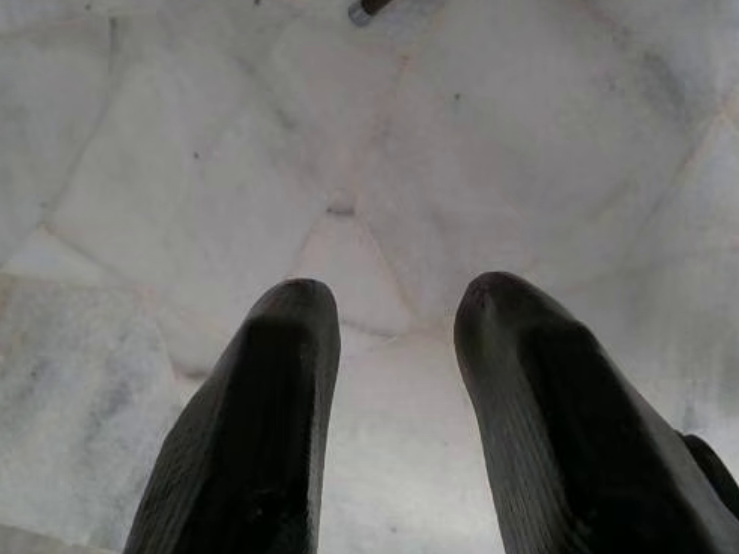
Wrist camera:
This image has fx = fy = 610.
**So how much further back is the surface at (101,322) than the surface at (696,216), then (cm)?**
~14.1 centimetres

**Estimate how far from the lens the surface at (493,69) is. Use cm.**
~68.6 centimetres

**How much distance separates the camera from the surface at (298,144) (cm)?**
~73.0 centimetres

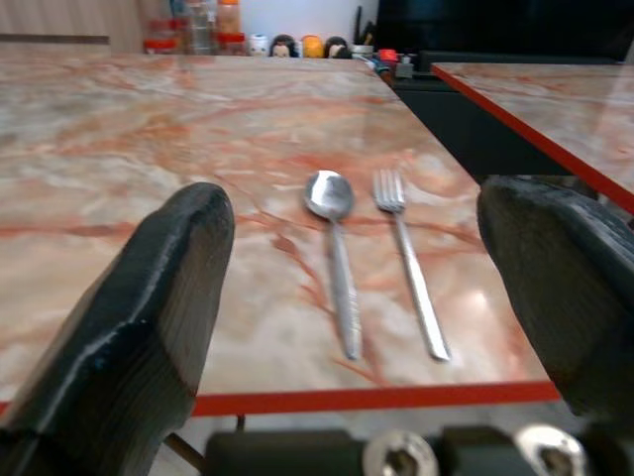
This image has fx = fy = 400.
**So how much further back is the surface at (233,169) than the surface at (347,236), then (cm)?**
~9.1 centimetres

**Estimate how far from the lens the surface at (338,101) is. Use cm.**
~60.8 centimetres

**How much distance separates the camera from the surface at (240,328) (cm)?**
~21.8 centimetres

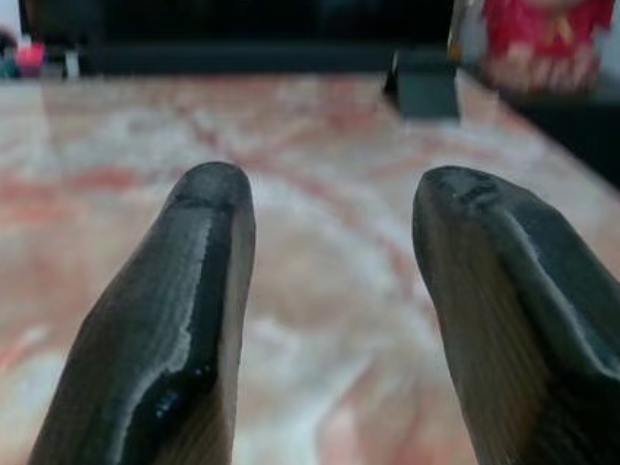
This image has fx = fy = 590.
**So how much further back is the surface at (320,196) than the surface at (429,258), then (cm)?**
~37.2 centimetres

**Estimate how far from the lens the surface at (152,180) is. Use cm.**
~48.8 centimetres

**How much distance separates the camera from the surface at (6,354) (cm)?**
~28.9 centimetres

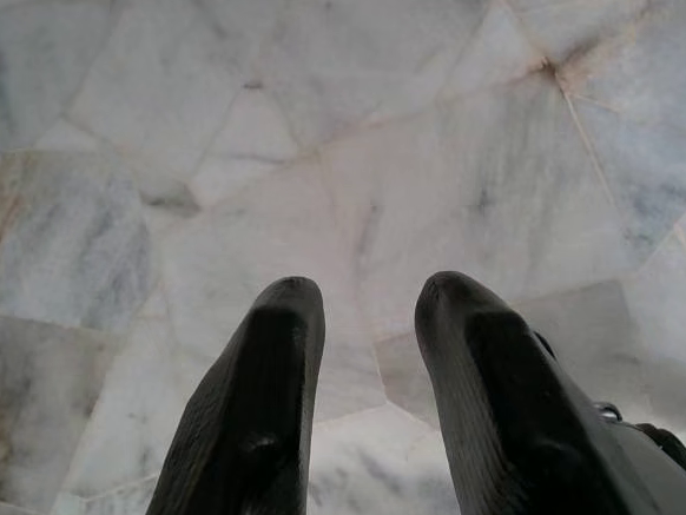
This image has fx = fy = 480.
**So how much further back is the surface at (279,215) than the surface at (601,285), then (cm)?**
~12.9 centimetres

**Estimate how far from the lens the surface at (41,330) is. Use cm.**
~88.3 centimetres

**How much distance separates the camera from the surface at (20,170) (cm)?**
~93.2 centimetres

